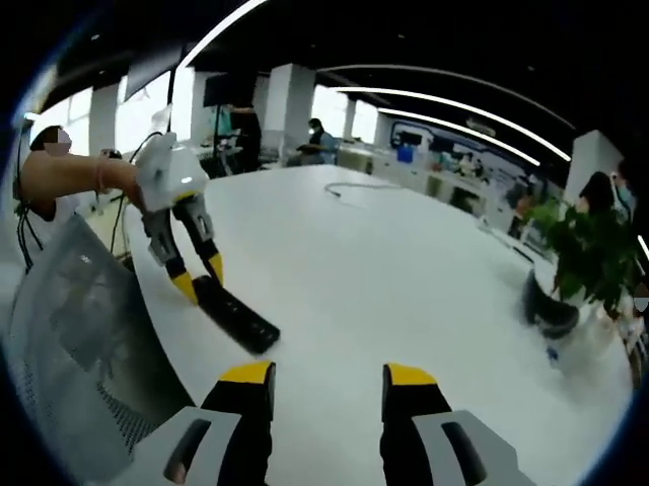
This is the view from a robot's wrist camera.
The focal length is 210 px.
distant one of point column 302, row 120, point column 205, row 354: point column 302, row 120
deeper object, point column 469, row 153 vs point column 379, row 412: point column 469, row 153
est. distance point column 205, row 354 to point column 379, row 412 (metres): 0.19
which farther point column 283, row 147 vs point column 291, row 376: point column 283, row 147
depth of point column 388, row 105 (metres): 4.12
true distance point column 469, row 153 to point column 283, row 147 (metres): 3.89
